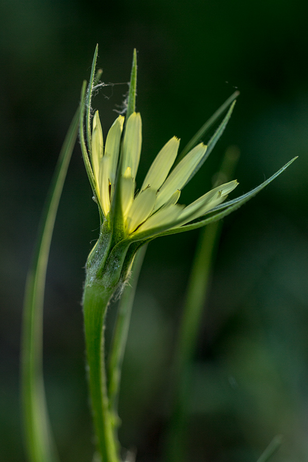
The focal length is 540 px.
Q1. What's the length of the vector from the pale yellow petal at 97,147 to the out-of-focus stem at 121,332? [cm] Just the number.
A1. 5.1

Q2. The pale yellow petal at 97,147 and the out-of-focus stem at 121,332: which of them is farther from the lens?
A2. out-of-focus stem

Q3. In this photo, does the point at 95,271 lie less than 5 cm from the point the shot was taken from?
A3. no

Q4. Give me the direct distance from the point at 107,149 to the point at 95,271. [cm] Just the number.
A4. 2.2

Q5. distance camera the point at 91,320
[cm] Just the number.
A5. 9.8

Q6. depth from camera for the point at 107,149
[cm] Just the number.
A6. 9.4

